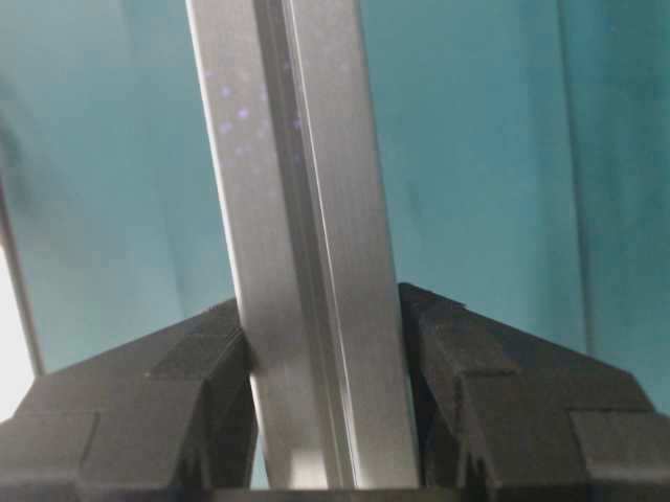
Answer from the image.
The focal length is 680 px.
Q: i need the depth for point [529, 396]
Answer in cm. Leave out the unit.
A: 8
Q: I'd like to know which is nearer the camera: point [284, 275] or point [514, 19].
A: point [284, 275]
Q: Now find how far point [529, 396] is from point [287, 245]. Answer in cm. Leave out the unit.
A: 5
